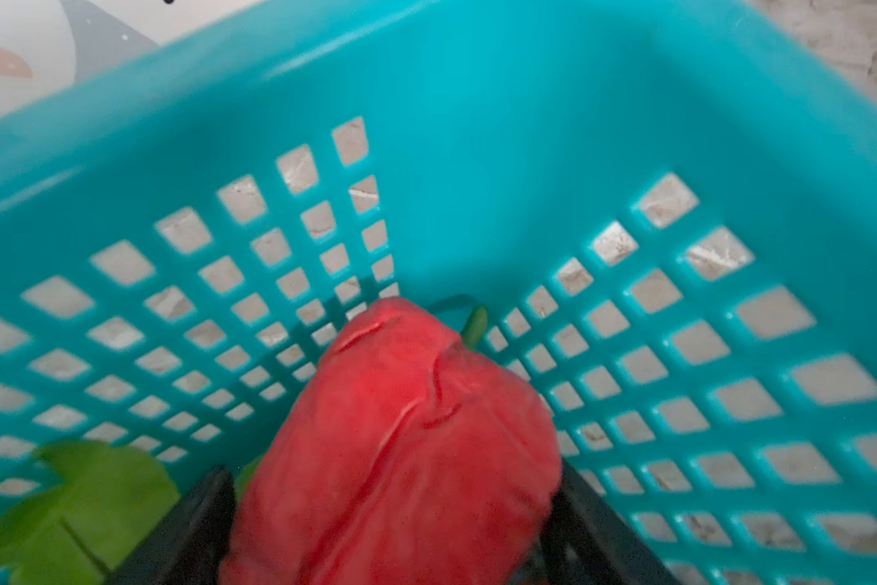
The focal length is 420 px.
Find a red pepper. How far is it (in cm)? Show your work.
Pixel: (403, 485)
Endpoints: (280, 430), (515, 567)
Size in pixels = sqrt((515 - 280)**2 + (567 - 430)**2) = 272 px
Physical size ~ 4.7 cm
Distance = focal length * physical size / size in pixels = 420 * 4.7 / 272 = 7.3 cm
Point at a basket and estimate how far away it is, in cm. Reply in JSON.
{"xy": [507, 121], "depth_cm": 8.3}
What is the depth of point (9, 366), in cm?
7.2
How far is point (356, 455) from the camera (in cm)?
7.5
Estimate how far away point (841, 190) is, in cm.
5.0
